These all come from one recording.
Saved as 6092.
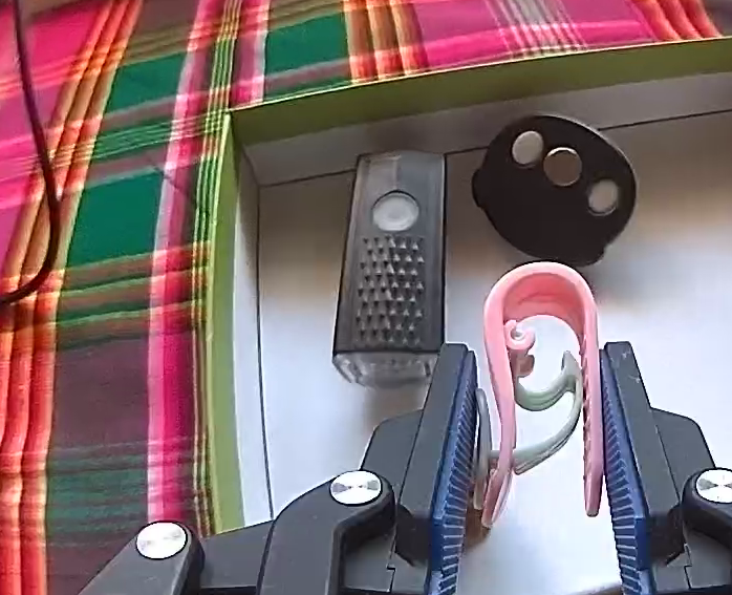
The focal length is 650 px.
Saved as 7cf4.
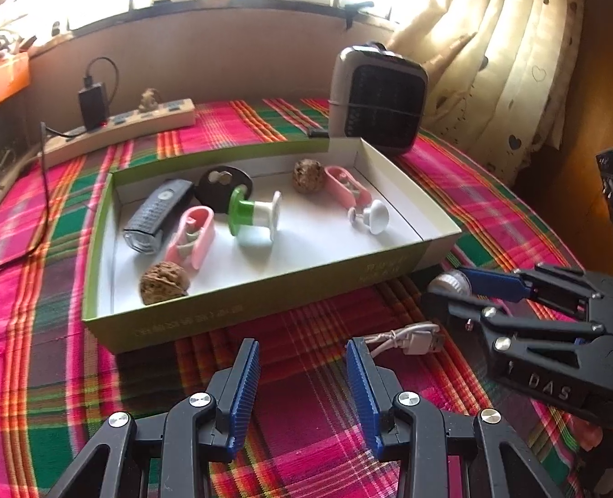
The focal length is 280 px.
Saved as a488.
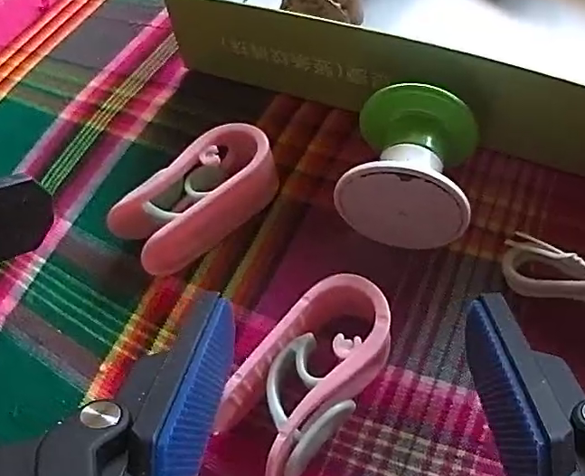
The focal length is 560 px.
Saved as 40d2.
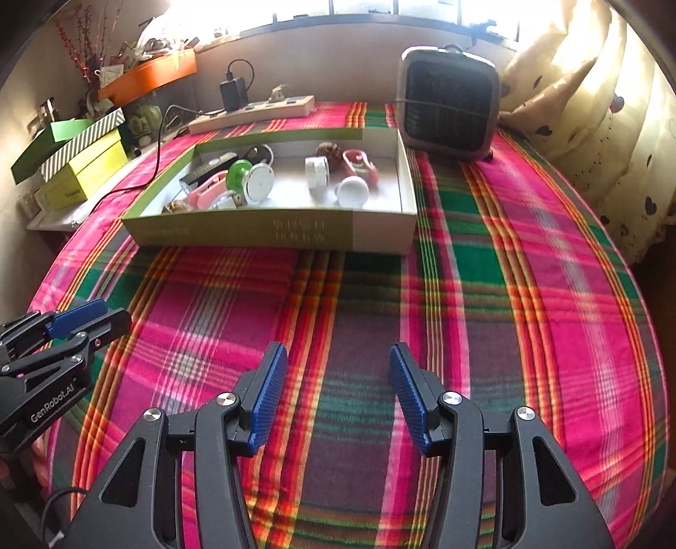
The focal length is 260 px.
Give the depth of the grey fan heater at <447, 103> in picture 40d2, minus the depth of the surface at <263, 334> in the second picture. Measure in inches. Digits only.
2.4
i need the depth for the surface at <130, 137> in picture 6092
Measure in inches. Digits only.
9.6
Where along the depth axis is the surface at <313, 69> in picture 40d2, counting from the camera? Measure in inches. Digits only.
17.4
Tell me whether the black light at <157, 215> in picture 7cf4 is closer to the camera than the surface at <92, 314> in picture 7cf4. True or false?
false
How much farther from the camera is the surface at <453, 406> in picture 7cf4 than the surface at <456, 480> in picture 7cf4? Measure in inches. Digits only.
1.3
